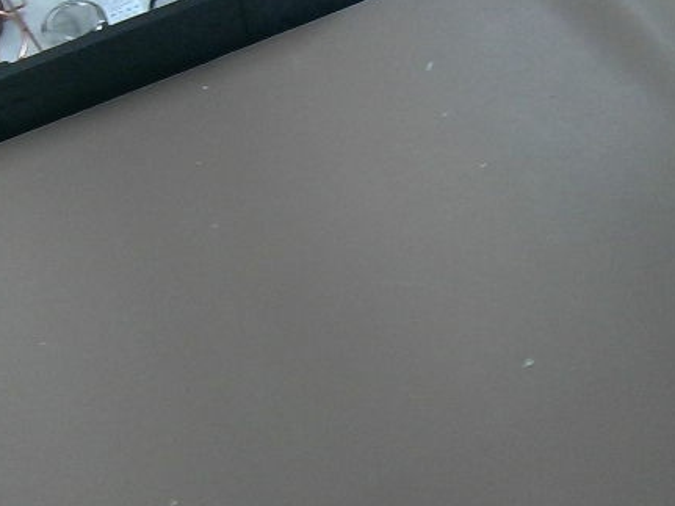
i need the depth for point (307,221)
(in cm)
about 47cm

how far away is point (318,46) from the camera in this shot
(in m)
about 0.53m

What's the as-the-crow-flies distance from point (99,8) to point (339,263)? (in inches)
about 13in

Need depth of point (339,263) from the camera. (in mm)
about 458mm

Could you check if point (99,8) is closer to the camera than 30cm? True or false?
false

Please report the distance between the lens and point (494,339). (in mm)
about 432mm

